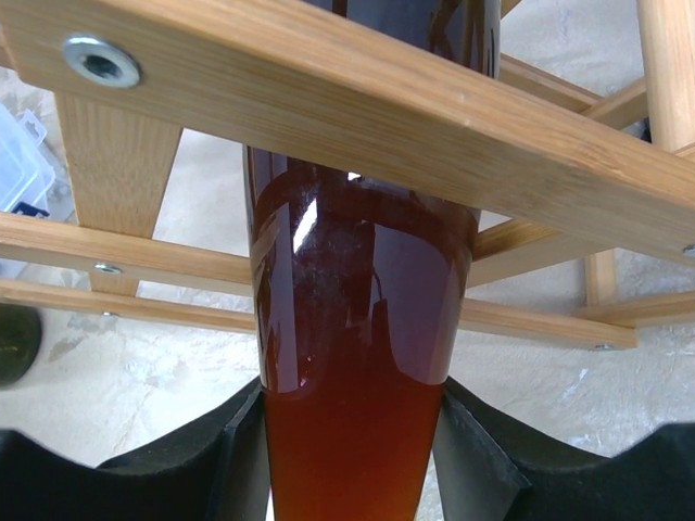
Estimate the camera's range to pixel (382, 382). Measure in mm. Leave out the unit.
98
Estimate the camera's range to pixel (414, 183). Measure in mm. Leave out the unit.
74
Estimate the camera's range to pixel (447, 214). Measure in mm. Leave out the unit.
96
